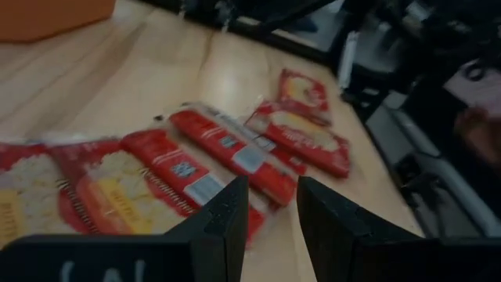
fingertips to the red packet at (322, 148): 29.8 centimeters
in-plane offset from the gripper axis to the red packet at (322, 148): right by 9.7 centimeters; down by 8.4 centimeters
